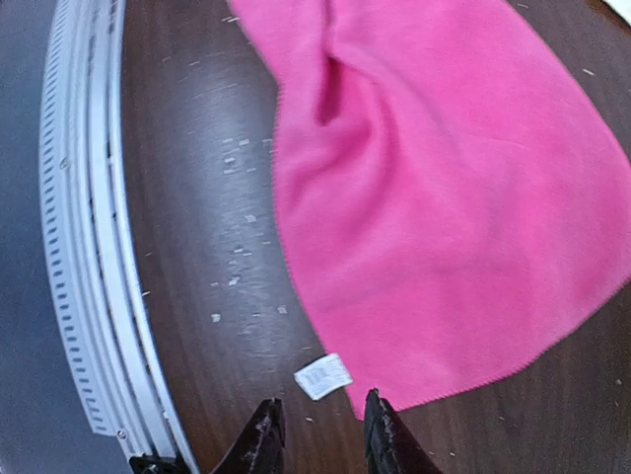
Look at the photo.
Tell me whether the surface at 62,99 is closer to the camera than the surface at 286,44. Answer: Nope
Estimate, in the real 3D scene, the distance from the surface at 544,163 to the surface at 62,99. Answer: 46.4 cm
Q: distance between the surface at 273,365 and the surface at 98,235? Answer: 19.5 cm
What's the depth of the surface at 98,235 in this frame? Answer: 25.8 cm
i need the depth for the surface at 273,365 Answer: 23.1 cm
